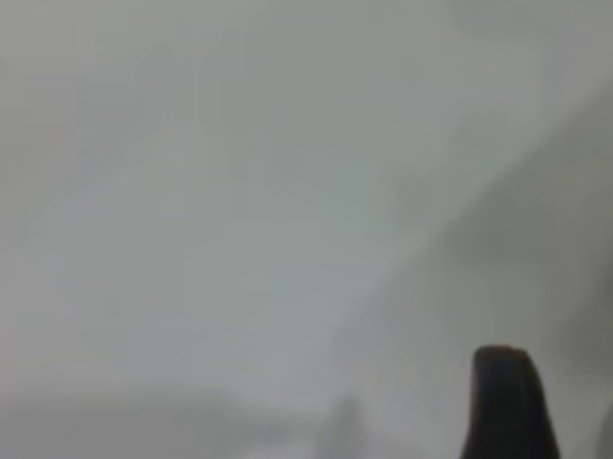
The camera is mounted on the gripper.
viewer distance to the point at (381, 191) - 15 in
the point at (307, 154) depth from viewpoint - 15 in
the point at (145, 103) z distance from camera - 15 in
Euclidean the point at (261, 246)–the point at (542, 334) - 5 in
the point at (542, 334) z distance from camera - 15 in
